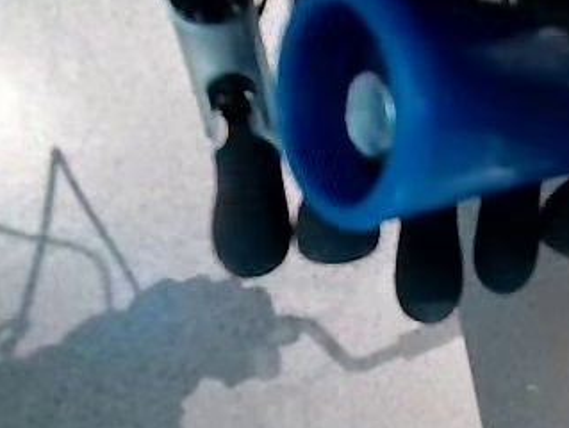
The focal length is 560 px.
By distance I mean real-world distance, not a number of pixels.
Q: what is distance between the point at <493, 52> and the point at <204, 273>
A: 36.0 centimeters.
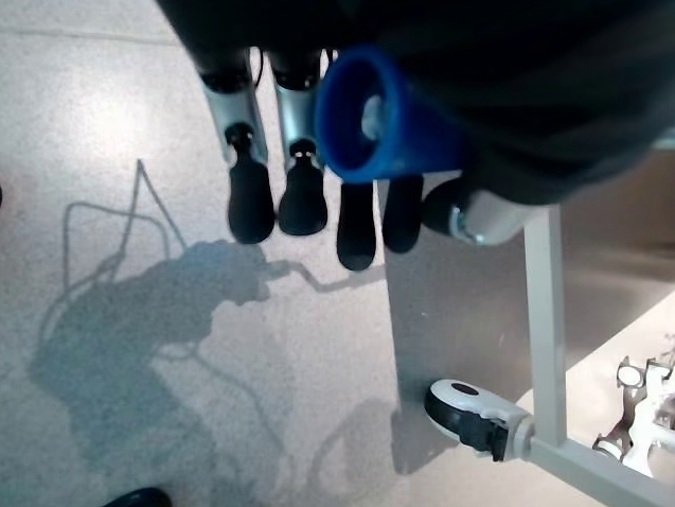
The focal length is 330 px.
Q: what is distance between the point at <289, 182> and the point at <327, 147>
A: 3.6 centimeters.
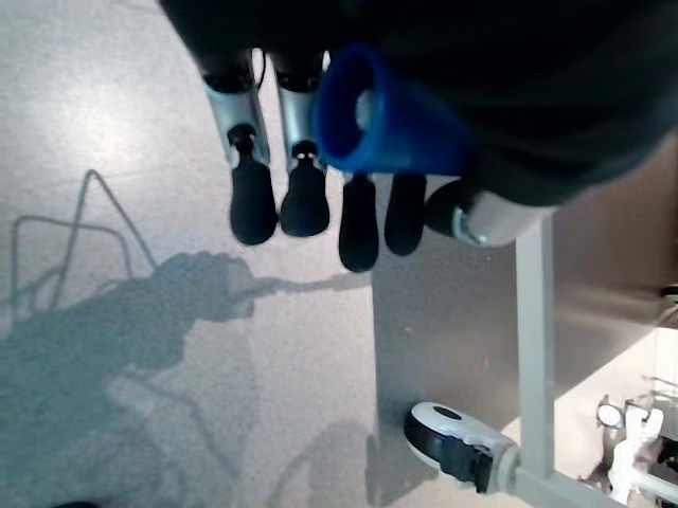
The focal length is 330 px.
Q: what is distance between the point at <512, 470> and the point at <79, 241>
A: 54.3 centimeters.
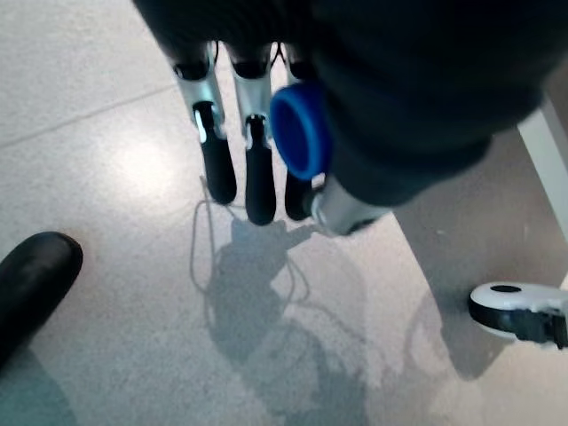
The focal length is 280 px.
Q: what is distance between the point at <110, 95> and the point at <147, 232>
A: 17.8 centimeters.
